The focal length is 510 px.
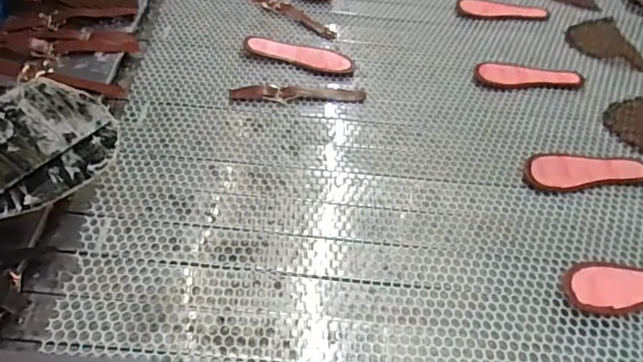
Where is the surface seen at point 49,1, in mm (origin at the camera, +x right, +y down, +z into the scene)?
(-540, -356, 975)

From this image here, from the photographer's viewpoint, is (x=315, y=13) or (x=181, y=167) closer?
(x=181, y=167)

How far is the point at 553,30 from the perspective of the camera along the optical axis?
4.226 ft

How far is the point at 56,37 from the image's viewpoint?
0.939m

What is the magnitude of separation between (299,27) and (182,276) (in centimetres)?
67.1

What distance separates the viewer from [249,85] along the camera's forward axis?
973 millimetres

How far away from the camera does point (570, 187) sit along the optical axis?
35.09 inches

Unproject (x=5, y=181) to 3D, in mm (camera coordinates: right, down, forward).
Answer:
(-386, 1, 591)

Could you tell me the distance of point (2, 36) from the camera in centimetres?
92.0

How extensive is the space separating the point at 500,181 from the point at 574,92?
13.75 inches

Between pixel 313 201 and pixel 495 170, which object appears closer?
pixel 313 201

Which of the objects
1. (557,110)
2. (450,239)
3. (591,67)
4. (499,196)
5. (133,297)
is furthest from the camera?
(591,67)

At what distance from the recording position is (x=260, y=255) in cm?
72.0

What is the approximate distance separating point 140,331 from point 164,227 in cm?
16.3

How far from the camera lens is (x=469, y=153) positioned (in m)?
0.932

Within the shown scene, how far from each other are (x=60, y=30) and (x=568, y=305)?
1003 millimetres

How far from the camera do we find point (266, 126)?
894 mm

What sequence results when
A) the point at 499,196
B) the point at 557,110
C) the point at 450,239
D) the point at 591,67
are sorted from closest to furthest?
the point at 450,239 → the point at 499,196 → the point at 557,110 → the point at 591,67

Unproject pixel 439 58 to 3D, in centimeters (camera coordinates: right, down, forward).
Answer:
(24.7, -25.9, 111.6)

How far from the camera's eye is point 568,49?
1.225 meters

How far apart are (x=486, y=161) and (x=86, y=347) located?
0.700m

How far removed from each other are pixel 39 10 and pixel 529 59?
101.8 cm

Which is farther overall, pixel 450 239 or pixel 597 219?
pixel 597 219
